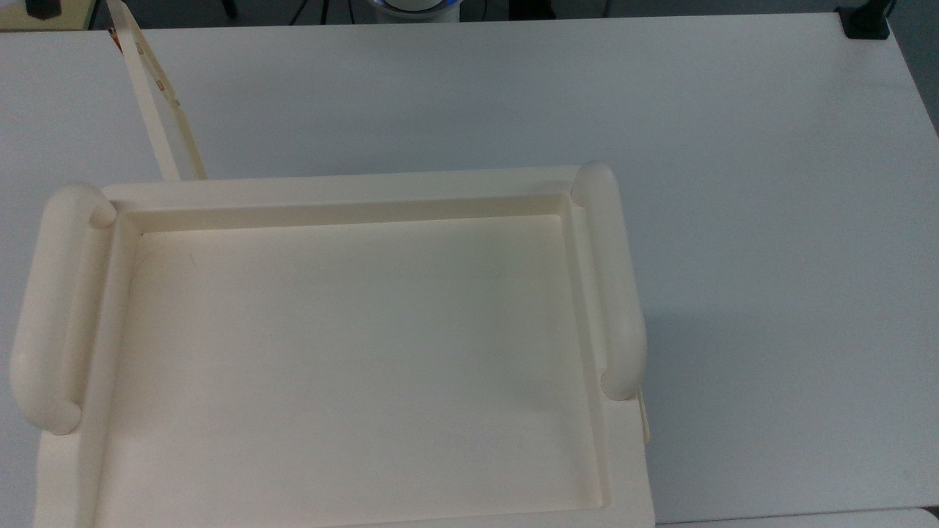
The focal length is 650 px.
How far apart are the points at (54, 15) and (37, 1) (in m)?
0.020
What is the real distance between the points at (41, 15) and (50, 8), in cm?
1.0
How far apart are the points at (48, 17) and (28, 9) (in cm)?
1.3
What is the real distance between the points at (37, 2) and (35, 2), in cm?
0.1
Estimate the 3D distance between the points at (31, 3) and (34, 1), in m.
0.004
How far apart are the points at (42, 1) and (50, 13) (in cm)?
1.0
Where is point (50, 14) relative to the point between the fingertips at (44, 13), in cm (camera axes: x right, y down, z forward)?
0.6, 0.1, -0.1
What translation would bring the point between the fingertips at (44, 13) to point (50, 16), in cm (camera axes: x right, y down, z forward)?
0.6, 0.3, -0.2
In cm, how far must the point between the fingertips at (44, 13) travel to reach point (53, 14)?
0.7
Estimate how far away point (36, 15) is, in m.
0.505
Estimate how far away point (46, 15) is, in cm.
51.0
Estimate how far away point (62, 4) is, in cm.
51.2
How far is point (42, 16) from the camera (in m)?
0.506
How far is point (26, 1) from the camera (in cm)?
50.0
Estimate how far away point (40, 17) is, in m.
0.505
